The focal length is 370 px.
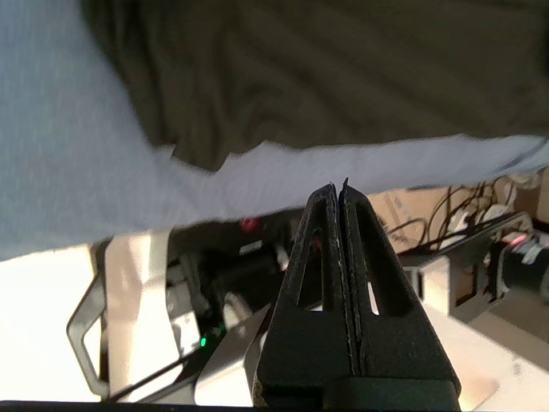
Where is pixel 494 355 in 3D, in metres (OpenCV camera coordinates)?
(0.196, 0.133, 0.310)

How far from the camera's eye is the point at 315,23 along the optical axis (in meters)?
0.221

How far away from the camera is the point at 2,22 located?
0.537 feet

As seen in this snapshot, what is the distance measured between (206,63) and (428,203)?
1065 mm

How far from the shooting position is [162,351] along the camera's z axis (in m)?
0.596

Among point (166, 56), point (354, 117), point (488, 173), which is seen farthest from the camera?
point (488, 173)

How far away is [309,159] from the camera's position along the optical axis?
26.6 cm

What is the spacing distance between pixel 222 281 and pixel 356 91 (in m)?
0.496

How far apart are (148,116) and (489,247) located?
1.736 ft

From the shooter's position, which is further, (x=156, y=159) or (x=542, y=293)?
(x=542, y=293)

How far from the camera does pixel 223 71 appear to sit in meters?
0.195

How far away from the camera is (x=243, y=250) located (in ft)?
2.169

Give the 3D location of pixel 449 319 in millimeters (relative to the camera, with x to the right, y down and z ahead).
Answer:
(180, 117, 365)

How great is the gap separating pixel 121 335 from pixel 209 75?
50.6 centimetres

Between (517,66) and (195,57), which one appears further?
(517,66)

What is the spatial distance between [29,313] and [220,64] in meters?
0.511

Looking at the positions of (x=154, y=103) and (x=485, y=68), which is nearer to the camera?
(x=154, y=103)

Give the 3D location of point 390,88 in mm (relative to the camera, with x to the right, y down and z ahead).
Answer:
(84, -84, 260)

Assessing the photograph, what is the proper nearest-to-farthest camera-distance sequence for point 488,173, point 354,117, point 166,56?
point 166,56 < point 354,117 < point 488,173

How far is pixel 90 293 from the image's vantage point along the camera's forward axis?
0.556 metres

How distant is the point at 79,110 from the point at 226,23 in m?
0.085

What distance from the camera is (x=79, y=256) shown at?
21.56 inches

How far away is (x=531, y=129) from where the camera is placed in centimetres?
36.3
